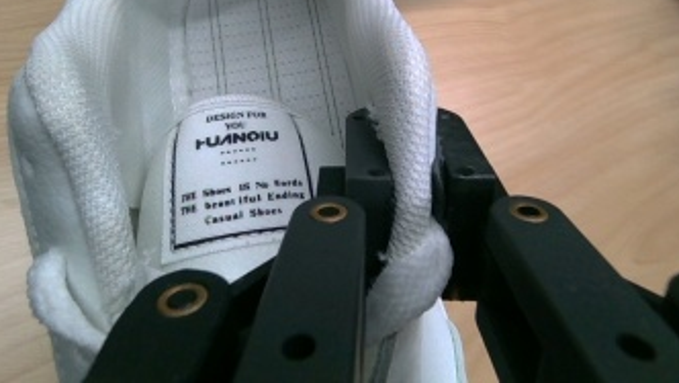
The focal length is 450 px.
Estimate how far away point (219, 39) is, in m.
0.17
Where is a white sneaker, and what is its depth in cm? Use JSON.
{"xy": [228, 37], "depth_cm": 16.6}
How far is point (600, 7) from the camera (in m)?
0.37
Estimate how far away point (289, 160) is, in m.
0.11
